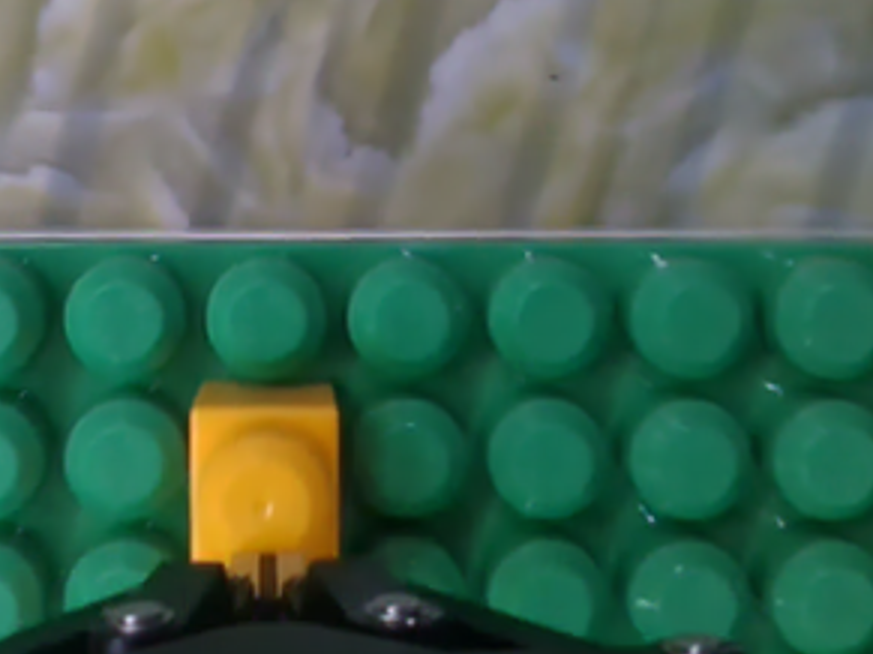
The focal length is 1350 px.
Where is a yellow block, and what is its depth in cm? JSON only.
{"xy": [262, 427], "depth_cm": 27.9}
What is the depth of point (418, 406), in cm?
30.3
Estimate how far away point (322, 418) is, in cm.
28.0
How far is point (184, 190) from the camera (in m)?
0.36
